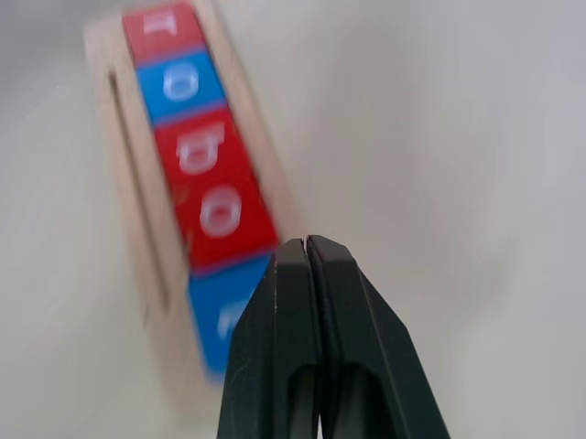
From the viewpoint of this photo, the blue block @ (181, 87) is 15.6 cm away.
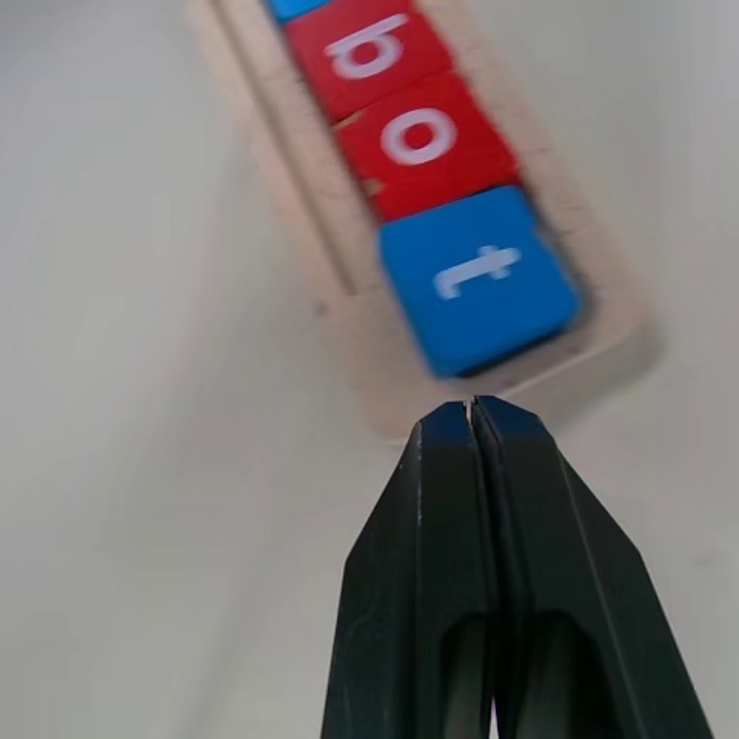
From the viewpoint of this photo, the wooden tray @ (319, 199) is 13.7 cm away.
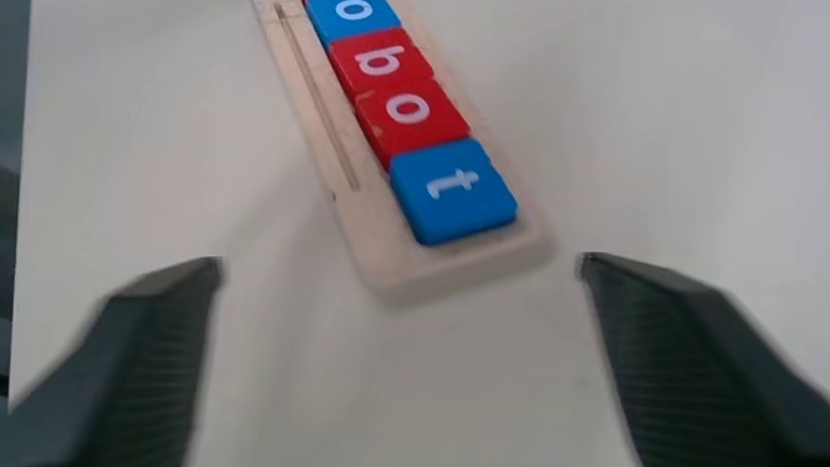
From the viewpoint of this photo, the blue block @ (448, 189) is 18.5 cm away.
